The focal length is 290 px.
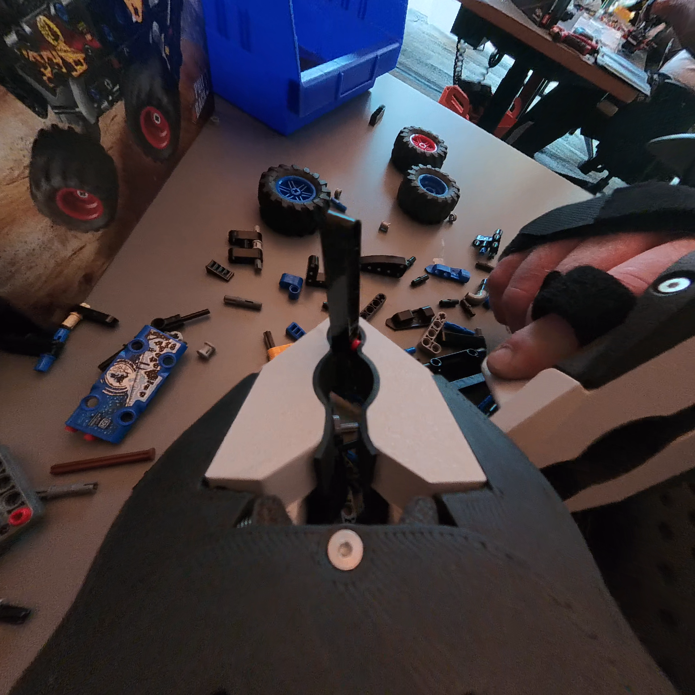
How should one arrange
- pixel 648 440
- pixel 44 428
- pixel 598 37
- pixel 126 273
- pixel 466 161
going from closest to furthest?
pixel 648 440 < pixel 44 428 < pixel 126 273 < pixel 466 161 < pixel 598 37

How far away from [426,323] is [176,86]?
9.75 inches

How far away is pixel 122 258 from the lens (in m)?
0.19

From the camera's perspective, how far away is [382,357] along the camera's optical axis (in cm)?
10.2

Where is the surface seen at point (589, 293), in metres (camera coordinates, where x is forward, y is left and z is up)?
(0.097, -0.080, 0.018)

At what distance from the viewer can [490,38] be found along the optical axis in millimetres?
1063

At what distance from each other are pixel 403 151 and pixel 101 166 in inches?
9.94

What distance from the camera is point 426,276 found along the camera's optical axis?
0.781ft

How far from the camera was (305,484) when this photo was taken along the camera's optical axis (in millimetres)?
71

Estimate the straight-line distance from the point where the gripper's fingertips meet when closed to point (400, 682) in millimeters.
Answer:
129

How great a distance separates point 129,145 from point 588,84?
4.952 feet

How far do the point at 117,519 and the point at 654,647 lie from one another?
0.23 m

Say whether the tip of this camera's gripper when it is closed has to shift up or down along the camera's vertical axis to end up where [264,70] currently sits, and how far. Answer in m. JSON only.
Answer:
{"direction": "up", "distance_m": 0.219}

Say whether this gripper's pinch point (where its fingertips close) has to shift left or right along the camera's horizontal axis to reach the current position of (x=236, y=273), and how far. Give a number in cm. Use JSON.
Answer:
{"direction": "left", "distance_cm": 7.7}

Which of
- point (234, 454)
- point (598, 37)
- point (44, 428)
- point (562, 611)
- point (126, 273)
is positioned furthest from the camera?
point (598, 37)

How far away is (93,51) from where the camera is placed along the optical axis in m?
0.14

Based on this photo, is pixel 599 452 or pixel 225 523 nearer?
pixel 225 523

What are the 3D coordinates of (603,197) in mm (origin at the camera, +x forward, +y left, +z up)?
(129, -113, 66)

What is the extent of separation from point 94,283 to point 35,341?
47 millimetres

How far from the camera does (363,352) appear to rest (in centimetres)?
10.5

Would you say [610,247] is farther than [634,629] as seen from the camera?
No

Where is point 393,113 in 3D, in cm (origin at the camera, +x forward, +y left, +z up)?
(36.3, -5.7, 29.1)

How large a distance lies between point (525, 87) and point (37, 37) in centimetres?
246.0

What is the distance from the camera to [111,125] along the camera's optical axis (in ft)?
0.52

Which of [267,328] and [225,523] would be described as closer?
[225,523]

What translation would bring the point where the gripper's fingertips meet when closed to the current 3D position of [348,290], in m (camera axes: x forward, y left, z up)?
(-0.066, 0.000, 0.001)

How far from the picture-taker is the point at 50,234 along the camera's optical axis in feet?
0.45
